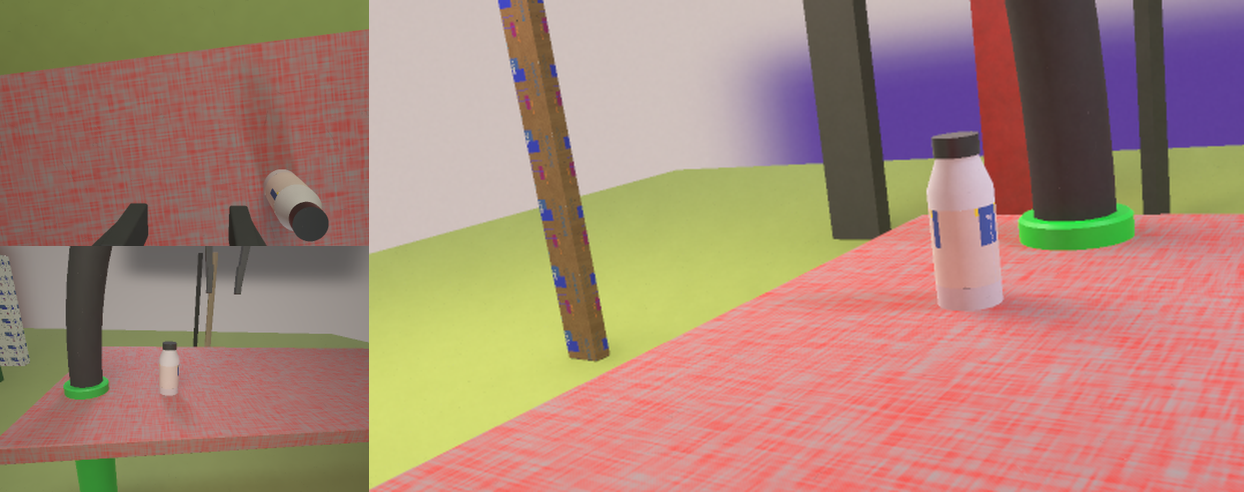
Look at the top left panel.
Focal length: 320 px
Input: How far is the bottle beyond where the jaws currently end, along the gripper axis? Round it.
Output: 4 in.
Input: gripper axis vs the bottle: inside 2 in? Write 1 for yes and 0 for no.
Output: 0
